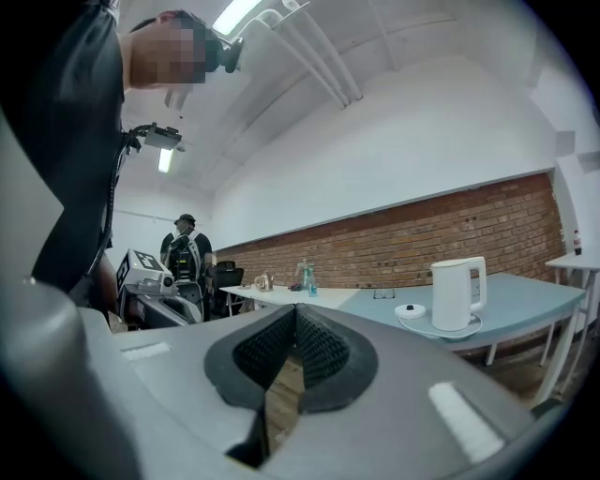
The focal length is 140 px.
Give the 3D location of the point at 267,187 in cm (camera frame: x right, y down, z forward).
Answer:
(-47.1, -72.1, 202.3)

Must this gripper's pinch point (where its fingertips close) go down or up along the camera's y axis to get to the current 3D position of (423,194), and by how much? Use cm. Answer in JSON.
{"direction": "up", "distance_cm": 35.9}

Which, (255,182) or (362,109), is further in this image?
(255,182)

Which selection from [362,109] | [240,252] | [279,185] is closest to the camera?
[362,109]

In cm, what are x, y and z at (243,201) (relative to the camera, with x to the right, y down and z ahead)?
(-103.0, -63.1, 247.0)

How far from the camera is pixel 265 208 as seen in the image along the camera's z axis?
1.989 meters

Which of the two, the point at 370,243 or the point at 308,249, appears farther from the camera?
the point at 308,249

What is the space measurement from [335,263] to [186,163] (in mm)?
3496

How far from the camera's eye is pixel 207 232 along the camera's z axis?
3.441 m

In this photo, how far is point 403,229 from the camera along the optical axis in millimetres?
1017

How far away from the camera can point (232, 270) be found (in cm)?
187.9

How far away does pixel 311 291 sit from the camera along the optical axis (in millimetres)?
1054

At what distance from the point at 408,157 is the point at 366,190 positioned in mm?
463

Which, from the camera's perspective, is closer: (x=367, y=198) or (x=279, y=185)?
(x=367, y=198)

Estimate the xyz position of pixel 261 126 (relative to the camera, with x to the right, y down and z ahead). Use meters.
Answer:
(-0.597, -1.714, 1.856)

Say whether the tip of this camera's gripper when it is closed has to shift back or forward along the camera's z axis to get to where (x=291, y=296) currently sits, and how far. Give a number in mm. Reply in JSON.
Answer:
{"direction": "forward", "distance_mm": 1030}

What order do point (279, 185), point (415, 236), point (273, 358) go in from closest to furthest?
point (273, 358)
point (415, 236)
point (279, 185)

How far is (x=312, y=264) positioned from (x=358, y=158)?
3.884 ft

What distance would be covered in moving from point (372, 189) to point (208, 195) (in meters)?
4.125

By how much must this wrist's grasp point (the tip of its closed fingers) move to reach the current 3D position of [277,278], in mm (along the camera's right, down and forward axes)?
(-295, 542, 1759)

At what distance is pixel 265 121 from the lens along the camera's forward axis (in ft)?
5.861

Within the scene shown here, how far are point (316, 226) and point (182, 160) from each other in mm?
3122

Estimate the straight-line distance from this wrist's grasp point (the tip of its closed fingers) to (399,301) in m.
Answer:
0.890

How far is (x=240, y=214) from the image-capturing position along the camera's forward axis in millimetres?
2471

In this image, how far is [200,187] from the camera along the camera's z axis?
3278 mm

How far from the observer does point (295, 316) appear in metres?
0.101

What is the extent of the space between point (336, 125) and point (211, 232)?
12.075 feet
